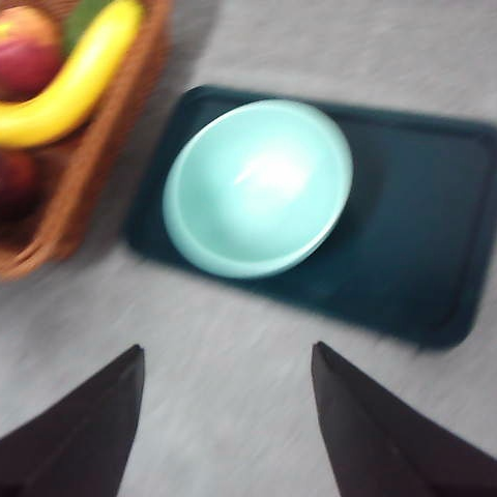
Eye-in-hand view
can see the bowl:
Yes.
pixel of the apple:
[18, 47]
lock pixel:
Not in this picture.
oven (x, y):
Oven not found.
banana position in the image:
[56, 87]
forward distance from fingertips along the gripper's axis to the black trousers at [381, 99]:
Black trousers not found.
